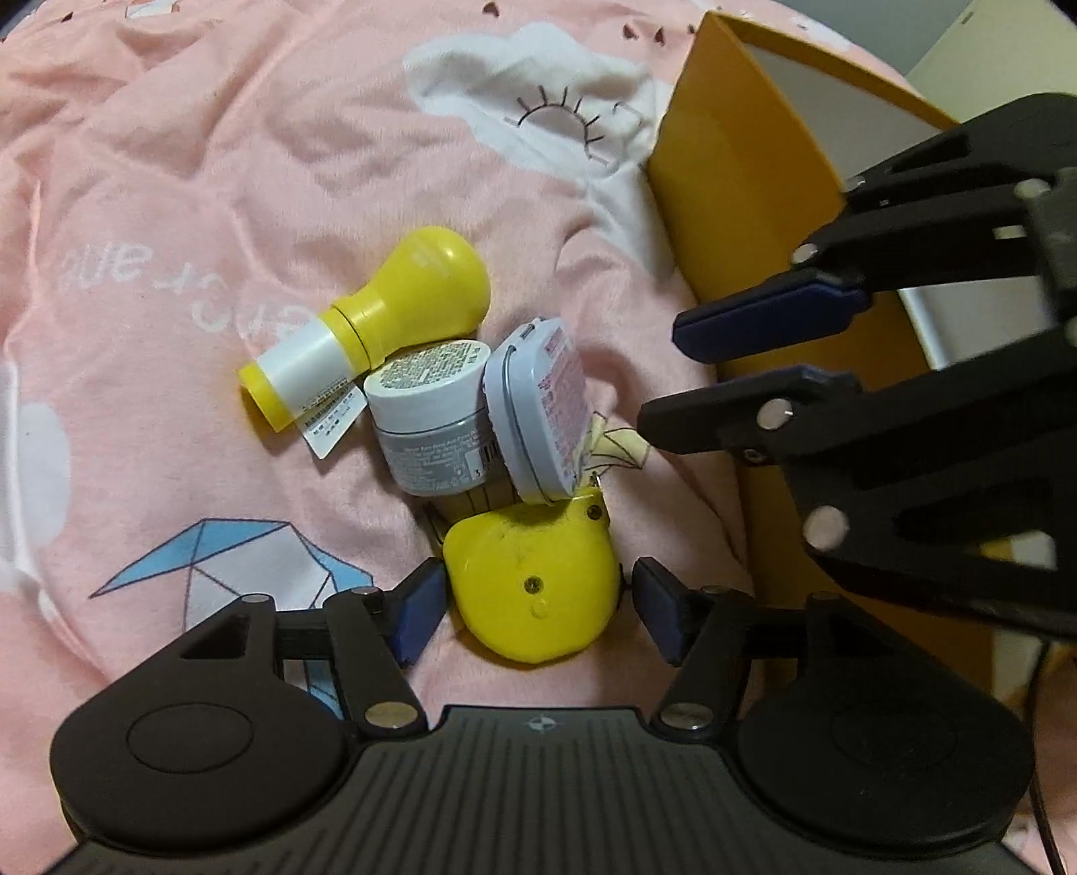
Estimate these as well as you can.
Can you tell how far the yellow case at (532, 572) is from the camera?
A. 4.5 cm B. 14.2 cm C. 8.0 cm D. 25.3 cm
B.

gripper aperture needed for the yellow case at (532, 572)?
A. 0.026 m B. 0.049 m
B.

